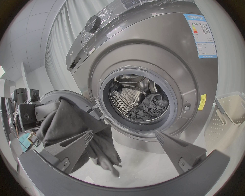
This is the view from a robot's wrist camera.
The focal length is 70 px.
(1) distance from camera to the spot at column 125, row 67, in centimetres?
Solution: About 18.4 cm.
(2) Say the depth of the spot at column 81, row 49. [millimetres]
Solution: About 188 mm.
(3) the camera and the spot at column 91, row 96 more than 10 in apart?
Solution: Yes.
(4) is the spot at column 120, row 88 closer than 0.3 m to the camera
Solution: No.
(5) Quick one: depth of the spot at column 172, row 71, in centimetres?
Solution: About 13.6 cm.
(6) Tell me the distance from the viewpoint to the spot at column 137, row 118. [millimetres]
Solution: About 391 mm.
